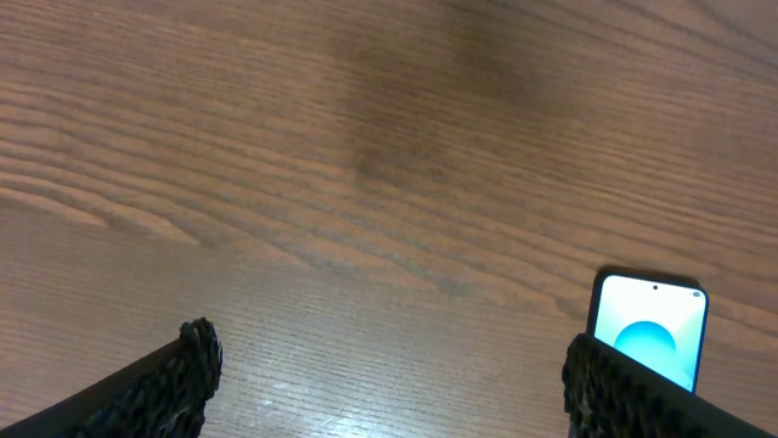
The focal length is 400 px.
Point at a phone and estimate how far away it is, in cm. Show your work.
Position in the image: (649, 304)
Edges: (589, 318), (703, 336)
Size in the image = sqrt((703 - 589)^2 + (336 - 318)^2) = 115 px
Real size ≈ 7.8 cm
Distance from the camera = focal length * real size / size in the image = 400 * 7.8 / 115 = 27.1 cm
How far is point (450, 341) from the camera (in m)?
0.266
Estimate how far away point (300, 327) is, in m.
0.262
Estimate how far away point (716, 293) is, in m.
0.274
